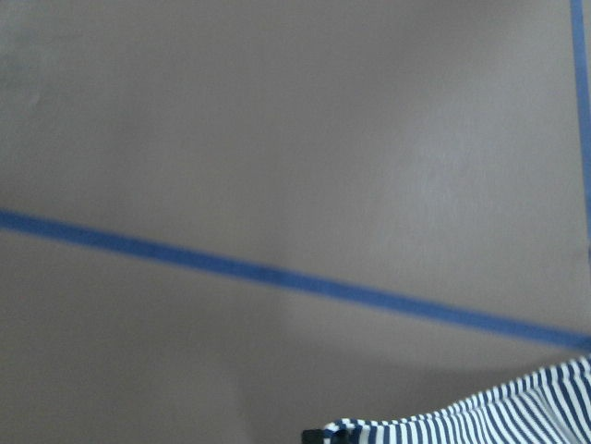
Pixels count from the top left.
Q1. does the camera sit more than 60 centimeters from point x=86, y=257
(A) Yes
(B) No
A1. B

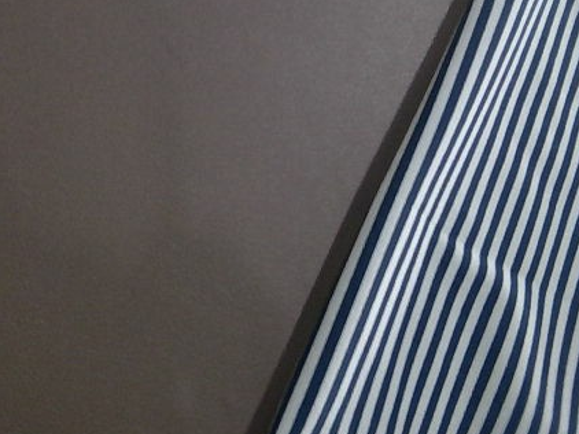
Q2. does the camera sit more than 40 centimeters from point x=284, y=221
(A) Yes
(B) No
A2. B

